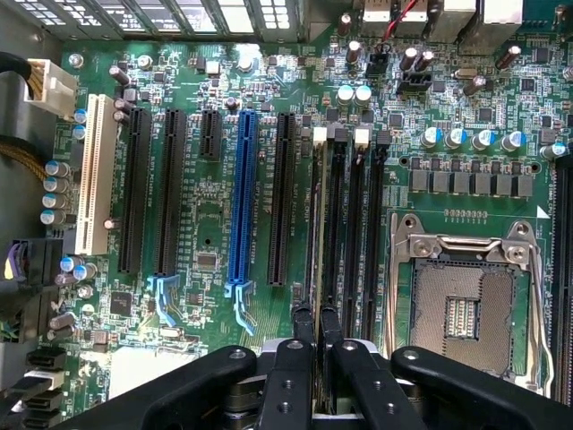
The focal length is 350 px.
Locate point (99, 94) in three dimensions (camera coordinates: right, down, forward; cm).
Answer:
(-10.7, -7.2, 20.1)

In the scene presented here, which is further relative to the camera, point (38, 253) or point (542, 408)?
point (38, 253)

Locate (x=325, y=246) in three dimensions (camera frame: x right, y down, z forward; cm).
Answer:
(2.1, 1.5, 18.5)

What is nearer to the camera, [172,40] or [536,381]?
[536,381]

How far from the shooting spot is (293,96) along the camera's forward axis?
0.192 meters

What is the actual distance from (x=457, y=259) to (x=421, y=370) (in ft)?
0.326

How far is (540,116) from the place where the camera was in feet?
0.591

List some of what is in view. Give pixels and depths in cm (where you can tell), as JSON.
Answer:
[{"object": "ram", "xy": [319, 216]}, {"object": "empty processor socket", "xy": [466, 304], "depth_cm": 17.7}]

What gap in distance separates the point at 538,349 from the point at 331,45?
0.623 feet

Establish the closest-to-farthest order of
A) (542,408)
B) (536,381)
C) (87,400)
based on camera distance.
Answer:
(542,408)
(536,381)
(87,400)

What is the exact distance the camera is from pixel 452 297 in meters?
0.178

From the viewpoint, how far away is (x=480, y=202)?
180 millimetres

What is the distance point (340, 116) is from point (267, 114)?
1.57 inches

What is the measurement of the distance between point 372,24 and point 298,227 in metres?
0.110

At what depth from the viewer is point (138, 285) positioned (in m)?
0.195

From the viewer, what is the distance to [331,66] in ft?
0.625

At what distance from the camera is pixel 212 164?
0.194 m

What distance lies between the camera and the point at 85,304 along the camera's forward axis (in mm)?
197
